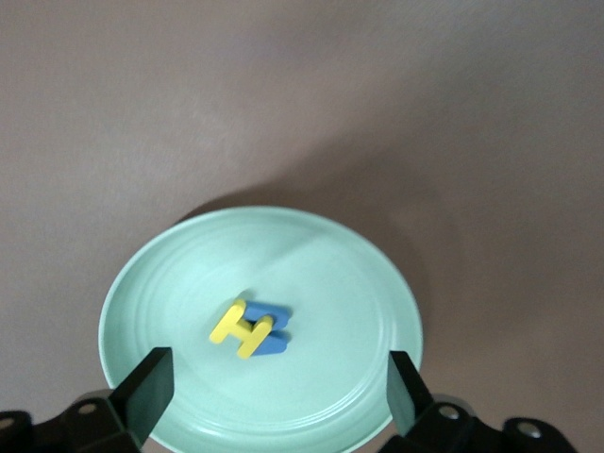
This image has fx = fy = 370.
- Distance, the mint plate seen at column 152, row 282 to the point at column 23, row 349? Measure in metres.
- 0.116 m
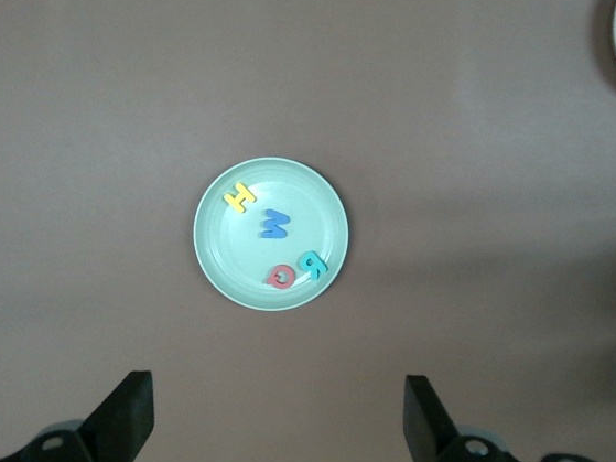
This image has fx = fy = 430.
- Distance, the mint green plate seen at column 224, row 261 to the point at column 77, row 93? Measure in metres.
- 0.287 m
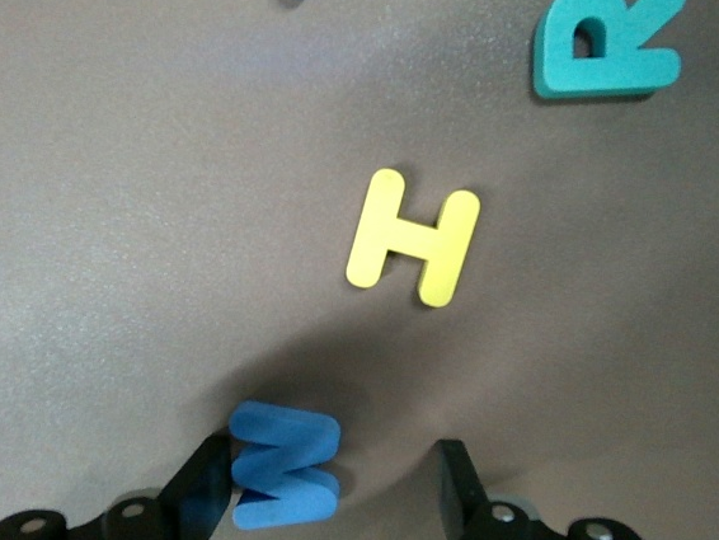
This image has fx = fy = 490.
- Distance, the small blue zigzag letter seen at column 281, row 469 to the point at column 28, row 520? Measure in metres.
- 0.062 m
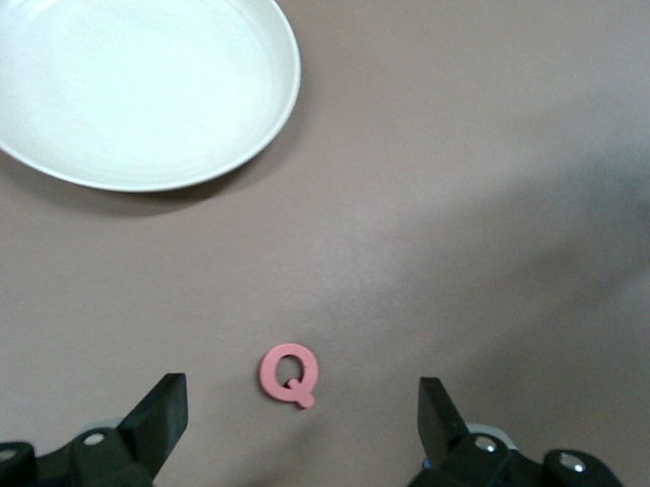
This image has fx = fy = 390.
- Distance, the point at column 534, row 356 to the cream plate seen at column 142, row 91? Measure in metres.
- 0.324 m
